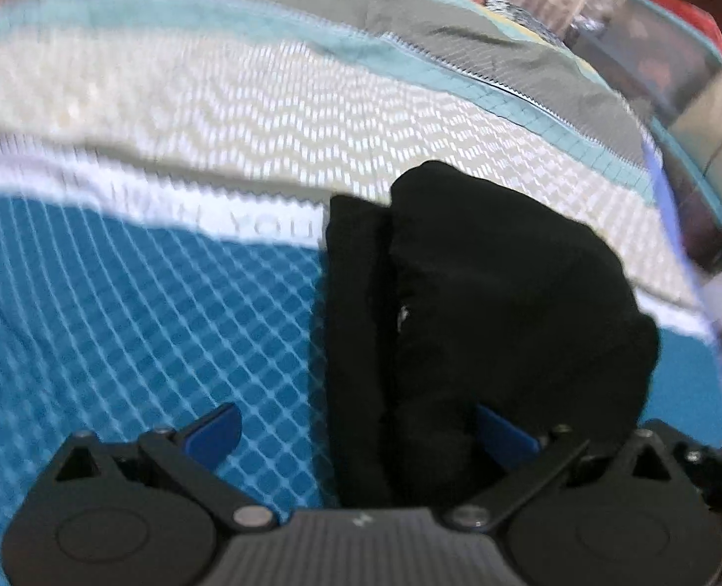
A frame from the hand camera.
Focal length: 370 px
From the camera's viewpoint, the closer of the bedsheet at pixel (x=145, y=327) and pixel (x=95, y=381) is pixel (x=95, y=381).
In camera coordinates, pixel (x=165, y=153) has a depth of 20.7 cm.
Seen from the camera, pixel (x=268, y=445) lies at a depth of 14.2 cm.
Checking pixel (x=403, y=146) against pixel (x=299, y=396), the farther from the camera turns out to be pixel (x=403, y=146).
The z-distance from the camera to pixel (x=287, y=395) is 15.8 cm.
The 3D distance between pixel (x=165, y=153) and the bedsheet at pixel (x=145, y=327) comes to 12.7 cm.
